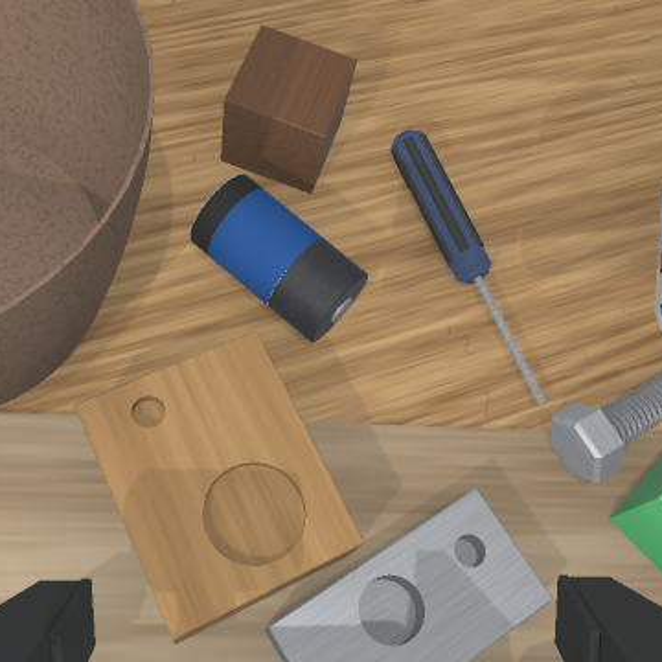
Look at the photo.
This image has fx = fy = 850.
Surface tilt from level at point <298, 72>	0 deg
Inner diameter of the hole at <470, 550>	1.1 centimetres
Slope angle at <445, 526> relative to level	0 deg
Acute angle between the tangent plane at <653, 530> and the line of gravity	0 deg
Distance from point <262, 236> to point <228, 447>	7.8 centimetres
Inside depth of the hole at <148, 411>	0.5 centimetres
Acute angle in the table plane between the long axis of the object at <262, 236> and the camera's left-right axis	40 deg
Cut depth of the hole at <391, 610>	1.2 centimetres
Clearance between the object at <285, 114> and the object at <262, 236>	1.6 centimetres
